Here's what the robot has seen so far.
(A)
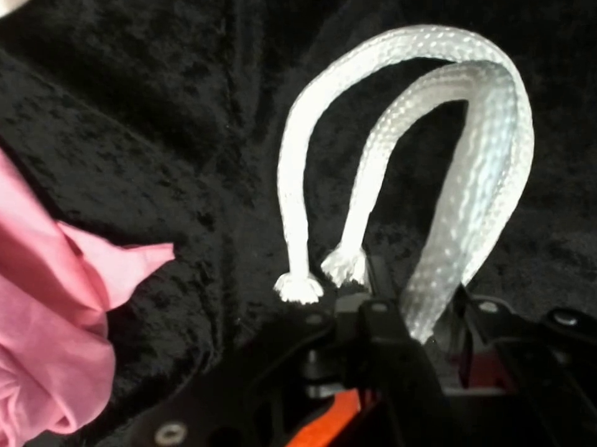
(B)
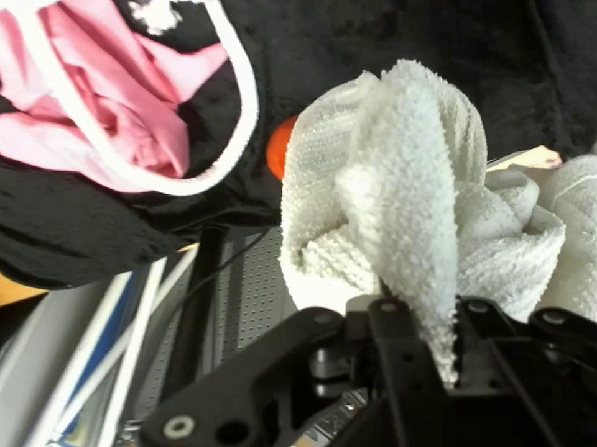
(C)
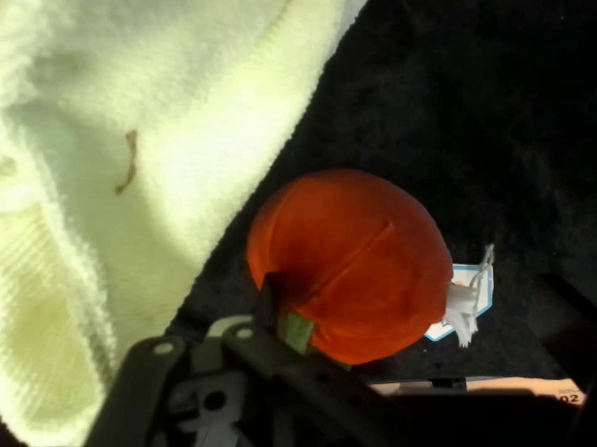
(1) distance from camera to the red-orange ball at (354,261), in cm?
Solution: 15.4 centimeters.
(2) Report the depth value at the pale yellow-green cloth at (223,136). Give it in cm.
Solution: 13.4 centimeters.
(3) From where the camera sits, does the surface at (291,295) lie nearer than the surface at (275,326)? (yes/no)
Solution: No.
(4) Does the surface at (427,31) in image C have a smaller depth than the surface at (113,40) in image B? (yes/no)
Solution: Yes.
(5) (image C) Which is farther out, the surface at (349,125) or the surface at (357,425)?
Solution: The surface at (349,125).
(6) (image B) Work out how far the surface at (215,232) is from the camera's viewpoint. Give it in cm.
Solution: 52.1 centimeters.
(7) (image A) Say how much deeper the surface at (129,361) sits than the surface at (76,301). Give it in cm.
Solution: 5.3 centimeters.
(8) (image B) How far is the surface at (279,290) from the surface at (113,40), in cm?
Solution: 102.0 centimeters.
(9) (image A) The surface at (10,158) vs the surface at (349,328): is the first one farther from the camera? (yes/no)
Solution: Yes.
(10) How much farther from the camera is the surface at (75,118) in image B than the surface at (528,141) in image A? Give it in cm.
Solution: 16.0 centimeters.
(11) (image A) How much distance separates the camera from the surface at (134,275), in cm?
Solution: 27.9 centimeters.
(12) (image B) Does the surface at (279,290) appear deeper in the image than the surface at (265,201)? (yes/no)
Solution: Yes.
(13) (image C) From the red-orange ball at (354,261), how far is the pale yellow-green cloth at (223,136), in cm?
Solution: 5.9 centimeters.
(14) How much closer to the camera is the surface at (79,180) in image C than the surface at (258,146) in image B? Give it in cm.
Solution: 33.7 centimeters.
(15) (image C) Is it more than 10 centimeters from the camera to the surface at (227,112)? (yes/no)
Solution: Yes.
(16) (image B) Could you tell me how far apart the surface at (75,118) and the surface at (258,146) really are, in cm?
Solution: 16.0 centimeters.
